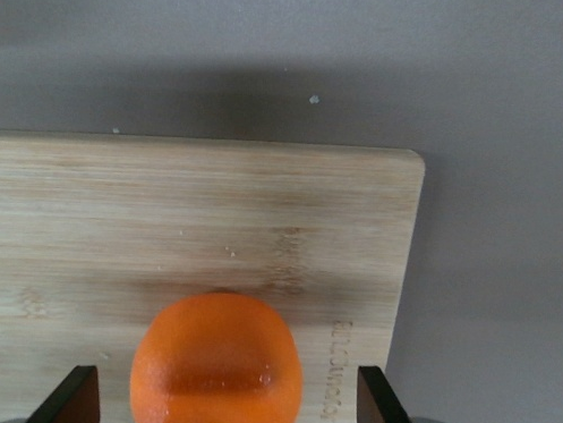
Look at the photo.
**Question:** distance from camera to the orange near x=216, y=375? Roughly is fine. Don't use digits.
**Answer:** Seventeen centimetres

